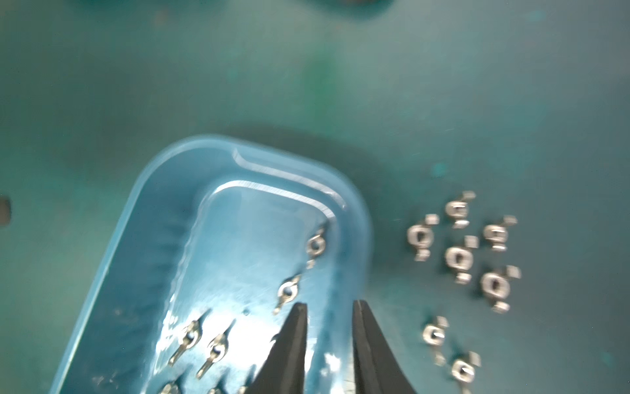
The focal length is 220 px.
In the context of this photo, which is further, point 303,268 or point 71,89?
point 71,89

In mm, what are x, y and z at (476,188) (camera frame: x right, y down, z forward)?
(167, -6, 227)

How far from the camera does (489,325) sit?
0.203 m

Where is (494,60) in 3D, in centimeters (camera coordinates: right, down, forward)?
(21.4, -15.0, 26.2)

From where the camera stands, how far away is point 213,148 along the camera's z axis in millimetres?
175

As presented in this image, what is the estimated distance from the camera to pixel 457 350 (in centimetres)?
20.0

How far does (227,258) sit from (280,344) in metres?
0.153

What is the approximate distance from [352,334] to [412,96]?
24.9cm

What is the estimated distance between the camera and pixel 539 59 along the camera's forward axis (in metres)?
0.263

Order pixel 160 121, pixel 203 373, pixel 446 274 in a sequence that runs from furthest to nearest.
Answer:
1. pixel 160 121
2. pixel 446 274
3. pixel 203 373

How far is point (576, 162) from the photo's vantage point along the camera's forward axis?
238 millimetres

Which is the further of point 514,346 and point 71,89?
point 71,89

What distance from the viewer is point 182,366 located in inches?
7.50

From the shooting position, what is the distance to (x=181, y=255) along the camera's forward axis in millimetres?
204

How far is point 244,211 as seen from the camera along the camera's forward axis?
21.8 centimetres

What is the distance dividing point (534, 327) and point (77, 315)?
41.5 cm

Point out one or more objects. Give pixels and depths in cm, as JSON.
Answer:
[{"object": "mat", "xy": [204, 67], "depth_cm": 25.0}, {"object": "box", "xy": [153, 238], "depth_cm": 17.3}]

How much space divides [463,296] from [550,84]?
254mm
